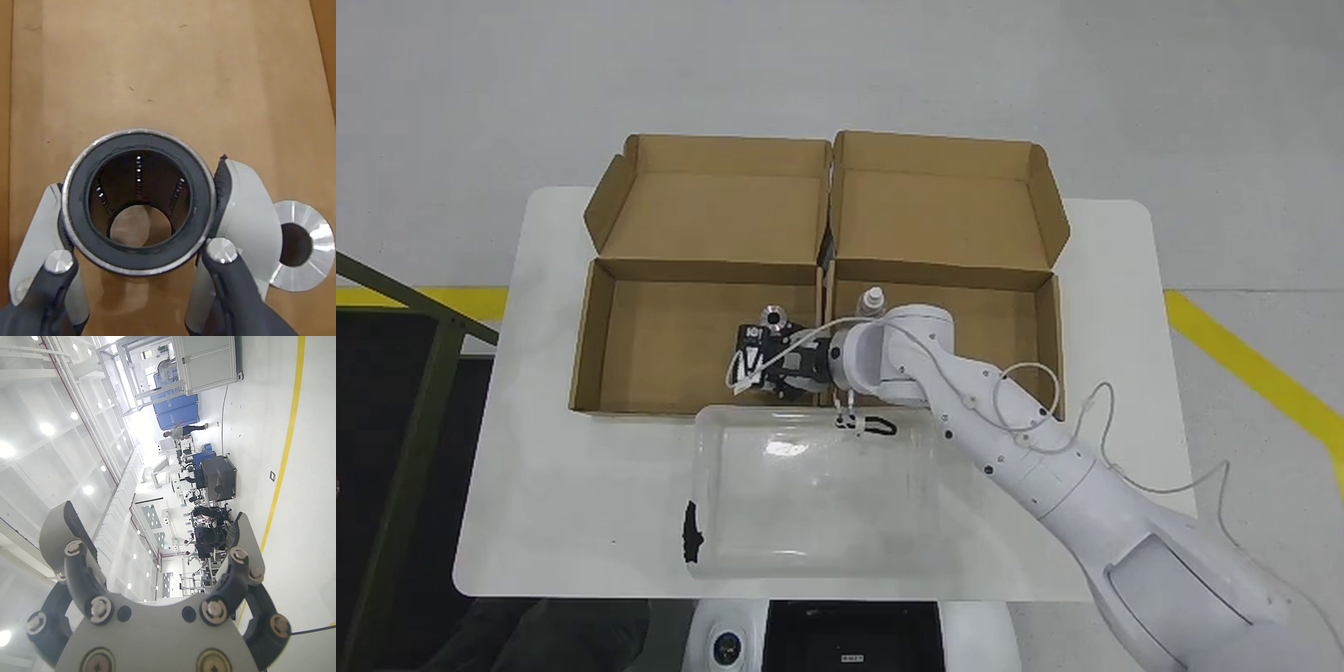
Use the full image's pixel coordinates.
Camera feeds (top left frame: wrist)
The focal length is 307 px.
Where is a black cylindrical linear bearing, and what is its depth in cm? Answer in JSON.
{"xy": [85, 237], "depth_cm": 10.0}
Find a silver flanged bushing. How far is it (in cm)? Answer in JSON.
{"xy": [316, 243], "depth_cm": 12.7}
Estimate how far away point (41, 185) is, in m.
0.173
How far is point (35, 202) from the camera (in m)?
0.171
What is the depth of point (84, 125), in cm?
18.1
